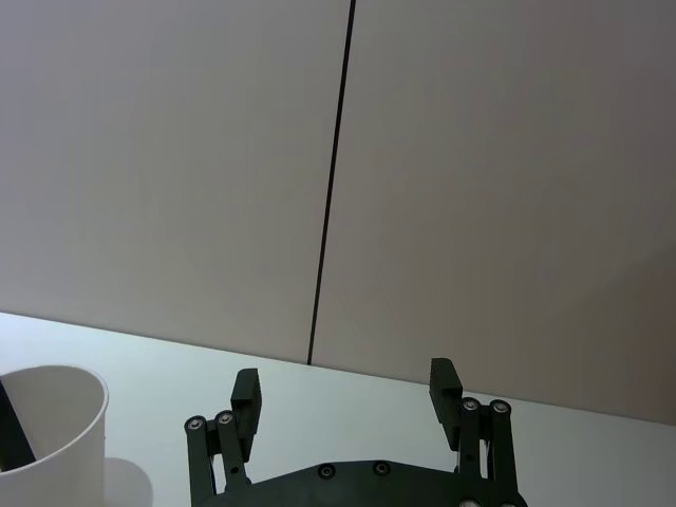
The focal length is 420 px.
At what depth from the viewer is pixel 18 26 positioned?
0.413 m

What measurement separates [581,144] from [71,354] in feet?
2.078

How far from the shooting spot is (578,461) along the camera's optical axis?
50.3 centimetres

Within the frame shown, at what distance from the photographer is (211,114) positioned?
439mm

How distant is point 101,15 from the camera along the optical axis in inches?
15.98

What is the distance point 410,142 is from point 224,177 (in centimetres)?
20.8

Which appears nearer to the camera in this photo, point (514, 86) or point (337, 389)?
point (514, 86)

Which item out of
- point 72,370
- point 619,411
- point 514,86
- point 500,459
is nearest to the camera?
point 500,459

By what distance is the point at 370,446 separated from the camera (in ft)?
1.547

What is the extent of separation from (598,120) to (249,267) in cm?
41.4

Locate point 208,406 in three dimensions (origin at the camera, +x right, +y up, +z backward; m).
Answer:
(-0.149, -0.174, -0.470)

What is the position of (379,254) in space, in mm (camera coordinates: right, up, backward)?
(47, -1, -492)

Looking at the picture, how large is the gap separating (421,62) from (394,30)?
0.041 metres

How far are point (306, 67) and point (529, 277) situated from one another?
34.6 cm

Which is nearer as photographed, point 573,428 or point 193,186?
point 193,186

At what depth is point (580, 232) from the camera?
0.468 meters

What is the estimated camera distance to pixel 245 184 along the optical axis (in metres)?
0.467

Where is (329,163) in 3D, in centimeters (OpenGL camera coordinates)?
(-1.2, 9.8, -45.3)

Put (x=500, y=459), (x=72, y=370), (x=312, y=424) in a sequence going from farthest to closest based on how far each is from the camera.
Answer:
(x=312, y=424) → (x=72, y=370) → (x=500, y=459)

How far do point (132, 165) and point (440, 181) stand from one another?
34.5cm

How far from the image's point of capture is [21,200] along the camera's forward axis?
48.7cm

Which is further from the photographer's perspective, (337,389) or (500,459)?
(337,389)

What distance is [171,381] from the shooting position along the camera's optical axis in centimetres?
49.7
